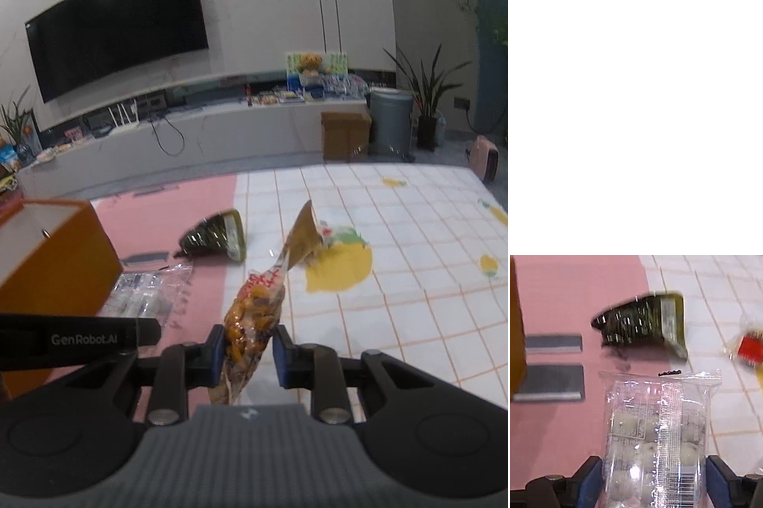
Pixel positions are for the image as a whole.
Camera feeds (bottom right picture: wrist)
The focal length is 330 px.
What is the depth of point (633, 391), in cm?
17.2
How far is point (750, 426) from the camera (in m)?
0.288
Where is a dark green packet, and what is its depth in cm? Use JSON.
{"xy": [642, 322], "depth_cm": 31.5}
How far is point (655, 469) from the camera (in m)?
0.149
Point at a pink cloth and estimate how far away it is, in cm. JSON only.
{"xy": [576, 280], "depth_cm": 37.9}
